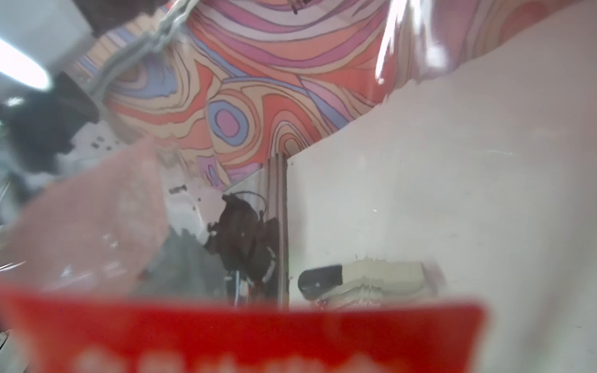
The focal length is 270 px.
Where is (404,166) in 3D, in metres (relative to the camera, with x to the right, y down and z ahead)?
(0.177, -0.031, 0.452)

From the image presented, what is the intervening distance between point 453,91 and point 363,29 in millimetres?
207

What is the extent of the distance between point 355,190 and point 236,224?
0.218 m

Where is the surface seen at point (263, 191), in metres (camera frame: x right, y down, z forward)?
(-0.086, 0.012, 0.638)

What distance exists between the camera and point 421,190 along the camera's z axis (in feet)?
1.334

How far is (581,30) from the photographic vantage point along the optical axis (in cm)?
43.1

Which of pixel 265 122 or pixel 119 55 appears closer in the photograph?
pixel 119 55

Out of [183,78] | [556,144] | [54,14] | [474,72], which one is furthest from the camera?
[183,78]

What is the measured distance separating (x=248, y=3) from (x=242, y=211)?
0.374 meters

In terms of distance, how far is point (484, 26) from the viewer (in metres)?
0.543

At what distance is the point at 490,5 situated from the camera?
0.521 metres

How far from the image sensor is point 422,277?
0.301 metres

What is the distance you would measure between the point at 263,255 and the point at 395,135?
320mm

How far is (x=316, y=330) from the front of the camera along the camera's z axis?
62 mm

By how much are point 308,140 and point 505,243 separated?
46.1 centimetres

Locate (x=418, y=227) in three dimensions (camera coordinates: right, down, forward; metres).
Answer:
(0.165, 0.052, 0.372)

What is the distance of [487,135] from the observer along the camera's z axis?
405mm

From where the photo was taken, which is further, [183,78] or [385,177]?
[183,78]

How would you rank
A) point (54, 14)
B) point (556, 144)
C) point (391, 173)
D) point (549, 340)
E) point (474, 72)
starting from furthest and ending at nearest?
1. point (474, 72)
2. point (391, 173)
3. point (556, 144)
4. point (549, 340)
5. point (54, 14)

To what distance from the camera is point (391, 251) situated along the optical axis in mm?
372

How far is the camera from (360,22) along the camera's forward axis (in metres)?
0.529

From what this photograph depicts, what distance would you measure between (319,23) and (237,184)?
41.7 cm

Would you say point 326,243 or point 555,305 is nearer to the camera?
point 555,305
